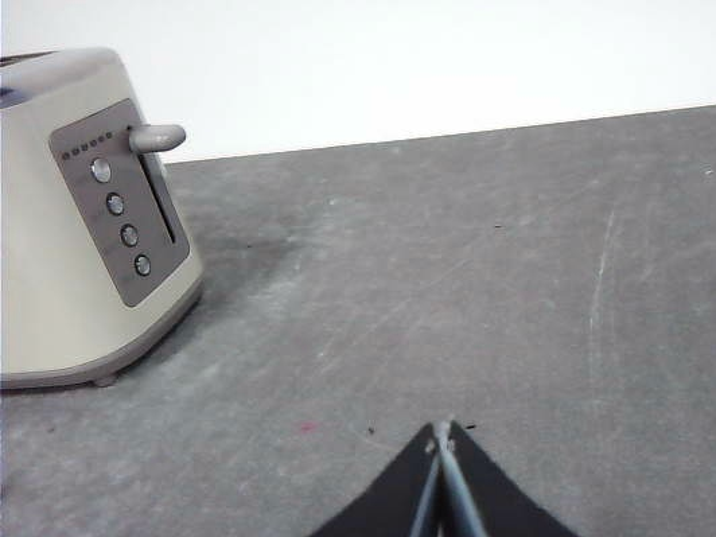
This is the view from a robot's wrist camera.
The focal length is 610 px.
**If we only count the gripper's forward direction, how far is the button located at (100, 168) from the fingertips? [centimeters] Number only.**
25.7

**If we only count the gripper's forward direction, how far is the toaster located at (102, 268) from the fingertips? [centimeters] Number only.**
24.1

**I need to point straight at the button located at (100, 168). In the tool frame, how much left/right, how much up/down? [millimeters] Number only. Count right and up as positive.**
-198, 26

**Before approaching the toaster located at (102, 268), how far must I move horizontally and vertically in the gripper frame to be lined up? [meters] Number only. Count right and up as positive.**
-0.199, -0.029

